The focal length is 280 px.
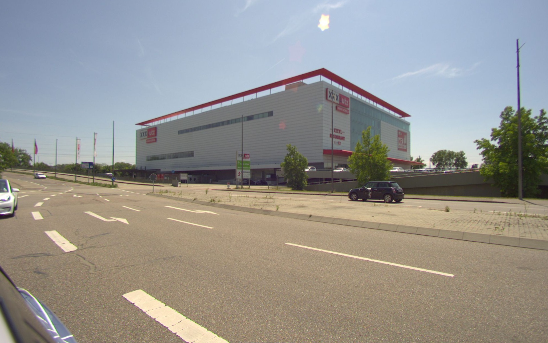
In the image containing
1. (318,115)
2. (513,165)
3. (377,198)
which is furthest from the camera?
(318,115)

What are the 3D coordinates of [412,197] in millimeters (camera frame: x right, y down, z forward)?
(8893, 1656, 17766)

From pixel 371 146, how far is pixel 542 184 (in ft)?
50.8

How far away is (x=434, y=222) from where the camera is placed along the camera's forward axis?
8.00 m

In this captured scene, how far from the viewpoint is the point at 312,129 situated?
77754 mm

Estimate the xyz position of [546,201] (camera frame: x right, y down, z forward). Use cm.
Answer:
(1865, 201, 1922)

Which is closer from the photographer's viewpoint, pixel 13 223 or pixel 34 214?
pixel 13 223

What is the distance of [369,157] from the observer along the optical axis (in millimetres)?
32441

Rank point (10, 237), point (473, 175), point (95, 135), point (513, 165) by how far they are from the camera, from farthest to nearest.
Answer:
point (95, 135)
point (473, 175)
point (513, 165)
point (10, 237)

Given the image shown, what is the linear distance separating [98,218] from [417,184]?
32.3m

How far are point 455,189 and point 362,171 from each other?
9889 mm

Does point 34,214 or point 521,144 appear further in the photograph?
point 521,144

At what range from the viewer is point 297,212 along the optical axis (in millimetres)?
10617

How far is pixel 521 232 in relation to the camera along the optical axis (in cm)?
634

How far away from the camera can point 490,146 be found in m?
25.3

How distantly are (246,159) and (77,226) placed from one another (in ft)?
126

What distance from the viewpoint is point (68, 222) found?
9409 millimetres

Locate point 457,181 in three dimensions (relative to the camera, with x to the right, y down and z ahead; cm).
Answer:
(1984, 113, 3003)

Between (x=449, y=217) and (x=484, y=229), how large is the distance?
2.64m

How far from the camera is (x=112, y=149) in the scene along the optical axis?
50.4m

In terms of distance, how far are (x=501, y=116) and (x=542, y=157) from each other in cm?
512

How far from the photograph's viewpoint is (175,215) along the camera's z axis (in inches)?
435

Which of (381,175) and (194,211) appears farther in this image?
(381,175)
